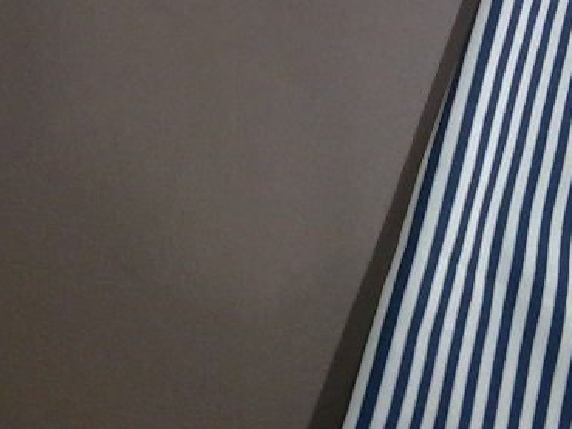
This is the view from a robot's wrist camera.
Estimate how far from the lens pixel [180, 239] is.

It's 0.173 metres away.

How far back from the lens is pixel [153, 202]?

The depth is 0.174 metres.

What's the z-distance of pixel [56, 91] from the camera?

Depth: 0.174 metres.

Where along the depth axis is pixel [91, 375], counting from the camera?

It's about 0.166 metres away.

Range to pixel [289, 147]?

Pixel [289, 147] sits about 0.181 metres away.

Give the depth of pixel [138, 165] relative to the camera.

That's 0.175 metres.

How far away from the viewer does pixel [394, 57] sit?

About 0.191 metres.

